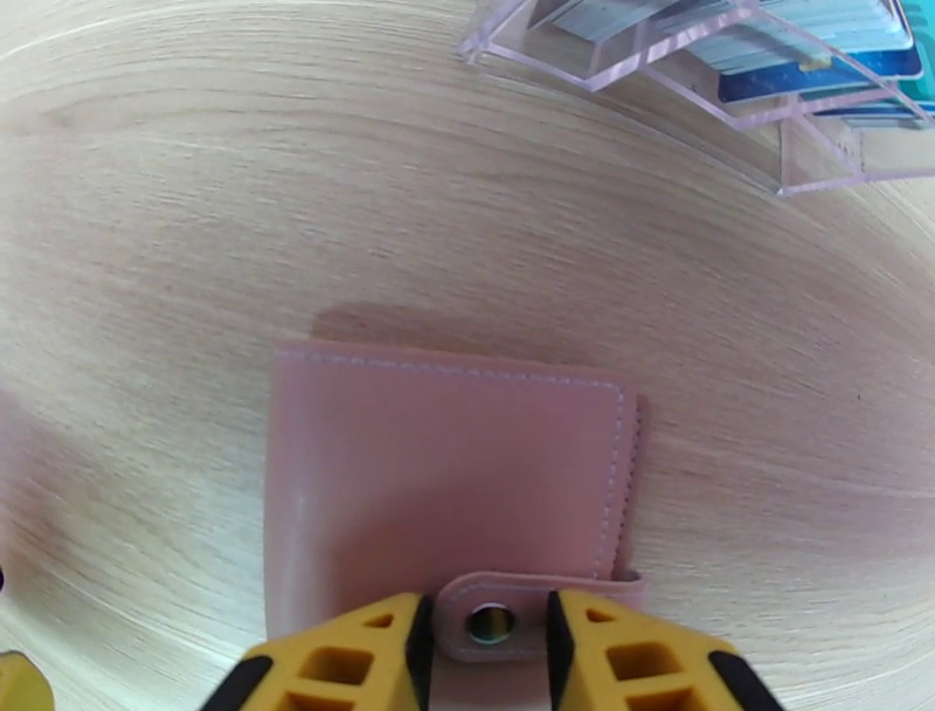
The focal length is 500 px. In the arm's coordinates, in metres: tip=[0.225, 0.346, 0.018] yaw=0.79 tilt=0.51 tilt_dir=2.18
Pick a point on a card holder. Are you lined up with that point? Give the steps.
Card holder: at (465, 480)
Where the gripper would land: (495, 610)
Error right in the image ≈ -0.005 m
Error up in the image ≈ 0.028 m
Image right, in the arm's axes = (cos(yaw), sin(yaw)) = (cos(0.79), sin(0.79)) = (0.704, 0.710)
Image up, in the arm's axes = (-sin(yaw), cos(yaw)) = (-0.710, 0.704)
Move = error right × image right + error up × image up = -0.005 × (0.704, 0.710) + 0.028 × (-0.710, 0.704) = (-0.023, 0.016) m
Goal = tip + move = (0.225, 0.346) + (-0.023, 0.016) = (0.202, 0.362) m
Length of the move = √((-0.023)² + 0.016²) = 0.028 m
Lined up (within 0.02 m)? 0.028 ≥ 0.02, so no
